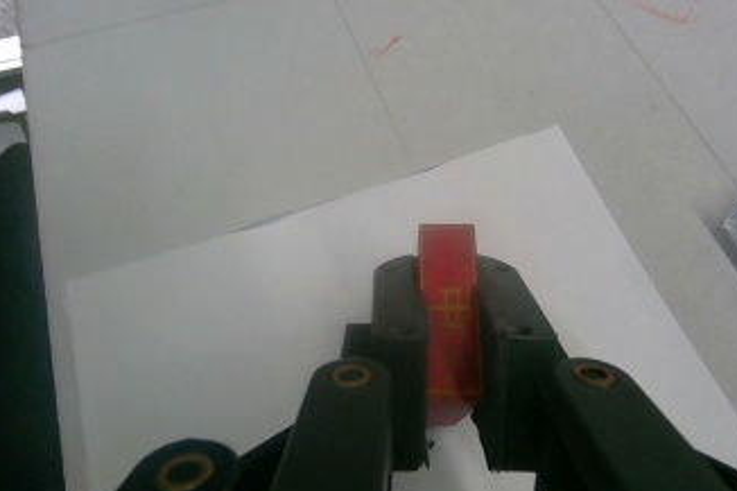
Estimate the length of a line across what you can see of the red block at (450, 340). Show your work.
Actual size ≈ 3.9 cm
Endpoints: (445, 224), (455, 422)
Size in the image = √((455 − 445)² + (422 − 224)²) = 198 px
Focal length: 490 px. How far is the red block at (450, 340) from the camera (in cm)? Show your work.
Distance = focal length × actual size ÷ size in the image = 490 × 3.9 ÷ 198 = 9.7 cm
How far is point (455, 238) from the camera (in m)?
0.099
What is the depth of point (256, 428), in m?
0.117
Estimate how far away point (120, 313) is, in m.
0.128
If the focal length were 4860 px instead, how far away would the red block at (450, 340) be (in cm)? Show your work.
Distance = focal length × actual size ÷ size in the image = 4860 × 3.9 ÷ 198 = 95.7 cm
